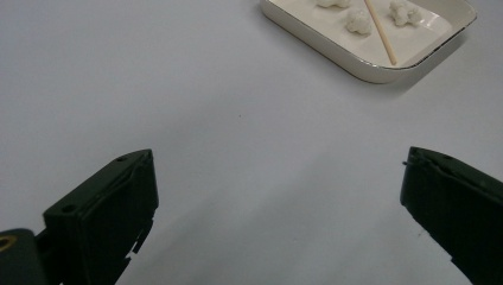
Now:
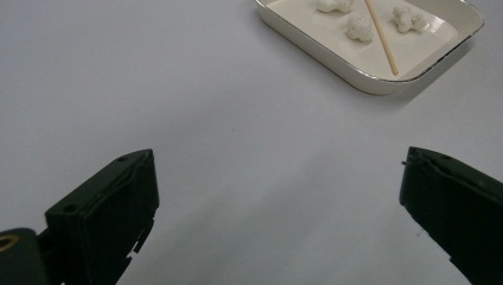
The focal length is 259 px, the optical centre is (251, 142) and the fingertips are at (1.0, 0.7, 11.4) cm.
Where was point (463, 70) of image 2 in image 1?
[458, 60]
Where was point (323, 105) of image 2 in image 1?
[325, 93]
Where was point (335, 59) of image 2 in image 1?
[336, 49]
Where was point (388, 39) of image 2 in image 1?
[385, 32]
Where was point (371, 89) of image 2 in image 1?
[371, 78]
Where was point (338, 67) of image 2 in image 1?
[339, 57]
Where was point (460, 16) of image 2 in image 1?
[454, 10]
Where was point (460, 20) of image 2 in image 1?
[454, 14]
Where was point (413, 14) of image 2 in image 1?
[409, 9]
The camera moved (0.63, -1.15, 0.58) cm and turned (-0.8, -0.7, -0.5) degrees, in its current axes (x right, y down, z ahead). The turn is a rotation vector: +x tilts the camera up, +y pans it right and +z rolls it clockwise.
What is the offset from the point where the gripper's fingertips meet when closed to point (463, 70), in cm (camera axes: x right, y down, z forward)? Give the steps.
Same point in image 1: (458, 60)
Lens distortion: small
Corrected for the turn = (458, 60) rotated by (0.8, 0.7, 0.5) degrees = (465, 57)
Shift in y = 57 - 70 = -13 px
Pixels from centre = 57 - 142 = -85 px
Depth = (focal length * move down - pixels from centre * move ahead) / shift = (259 * (-1.15) - (-85) * 0.58) / (-13) = (-297.85 - (-49.3)) / (-13) = -248.55 / (-13) = 19.1 cm
Right of the camera ~ 15.8 cm
Down from the camera ~ -5.4 cm
Offset = (right, down, depth) - fingertips = (15.8, -5.4, 19.1) - (1.0, 0.7, 11.4) = (14.8, -6.1, 7.7) cm
Between the fingers? no
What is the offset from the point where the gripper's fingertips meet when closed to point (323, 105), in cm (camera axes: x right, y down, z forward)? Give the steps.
Same point in image 1: (325, 93)
Lens distortion: small
Corrected for the turn = (325, 93) rotated by (0.8, 0.7, 0.5) degrees = (329, 90)
Shift in y = 90 - 105 = -15 px
Pixels from centre = 90 - 142 = -52 px
Depth = (focal length * move down - pixels from centre * move ahead) / shift = (259 * (-1.15) - (-52) * 0.58) / (-15) = (-297.85 - (-30.16)) / (-15) = -267.69 / (-15) = 17.8 cm
Right of the camera = (x - centre x) * depth / focal length = (323 - 251) * 17.8 / 259 = 4.9 cm
Down from the camera = (y - centre y) * depth / focal length = (105 - 142) * 17.8 / 259 = -2.5 cm
Offset = (right, down, depth) - fingertips = (4.9, -2.5, 17.8) - (1.0, 0.7, 11.4) = (3.9, -3.2, 6.4) cm
Between the fingers? no
